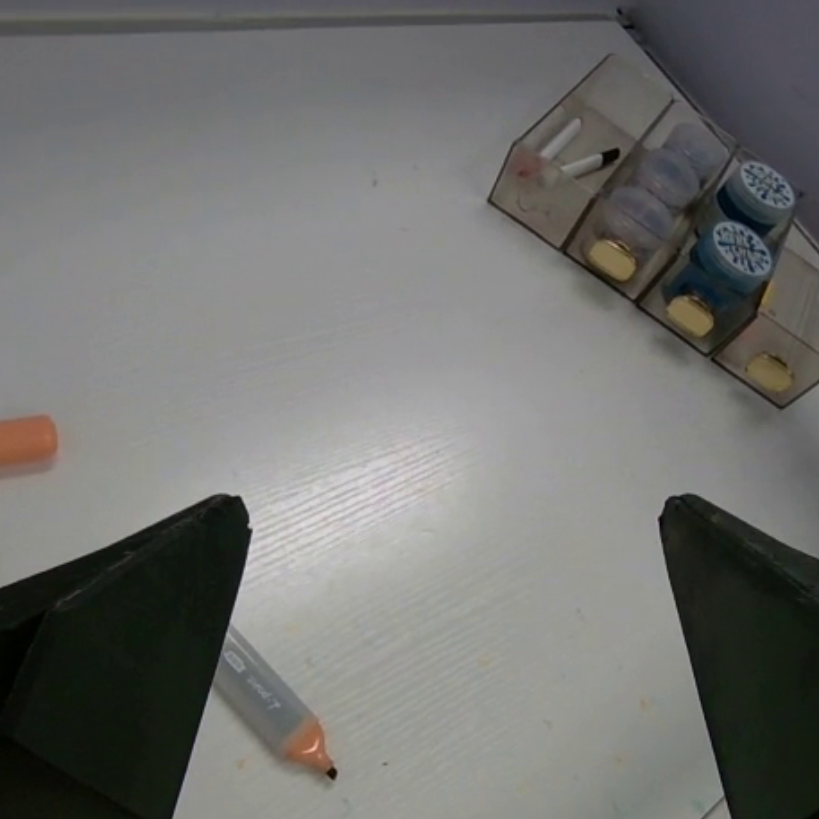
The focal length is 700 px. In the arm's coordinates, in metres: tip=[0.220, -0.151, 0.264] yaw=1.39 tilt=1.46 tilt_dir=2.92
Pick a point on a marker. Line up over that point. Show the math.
Marker: pixel (250, 685)
Spot straight below the gripper: (300, 717)
Gap right in the picture ≈ -0.027 m
Gap up in the picture ≈ 0.013 m
Picture right, in the arm's axes = (cos(yaw), sin(yaw)) = (cos(1.39), sin(1.39)) = (0.180, 0.984)
Picture up, in the arm's axes = (-sin(yaw), cos(yaw)) = (-0.984, 0.180)
Move = gap right × picture right + gap up × picture up = -0.027 × (0.180, 0.984) + 0.013 × (-0.984, 0.180) = (-0.018, -0.024) m
New position = tip + move = (0.220, -0.151) + (-0.018, -0.024) = (0.202, -0.175) m
Length of the move = √((-0.018)² + (-0.024)²) = 0.030 m
Lined up before moving (within 0.02 m)? 0.030 ≥ 0.02, so no
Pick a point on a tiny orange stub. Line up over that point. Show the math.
Tiny orange stub: pixel (15, 439)
Spot straight below the gripper: (300, 717)
Gap right in the picture ≈ -0.162 m
Gap up in the picture ≈ 0.121 m
Picture right, in the arm's axes = (cos(yaw), sin(yaw)) = (cos(1.39), sin(1.39)) = (0.180, 0.984)
Picture up, in the arm's axes = (-sin(yaw), cos(yaw)) = (-0.984, 0.180)
Move = gap right × picture right + gap up × picture up = -0.162 × (0.180, 0.984) + 0.121 × (-0.984, 0.180) = (-0.148, -0.138) m
New position = tip + move = (0.220, -0.151) + (-0.148, -0.138) = (0.072, -0.289) m
Length of the move = √((-0.148)² + (-0.138)²) = 0.202 m
Lined up before moving (within 0.02 m)? 0.202 ≥ 0.02, so no
